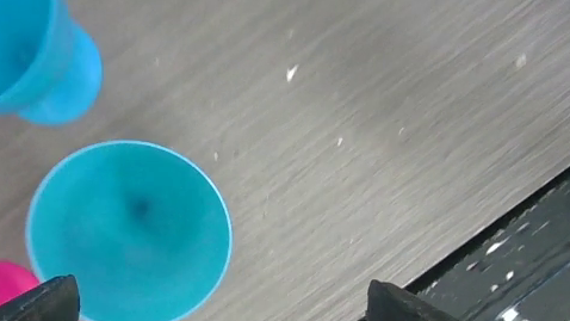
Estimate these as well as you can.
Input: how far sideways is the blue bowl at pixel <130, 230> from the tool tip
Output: Left: 5.7 cm
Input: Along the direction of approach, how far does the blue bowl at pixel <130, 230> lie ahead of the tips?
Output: About 11.7 cm
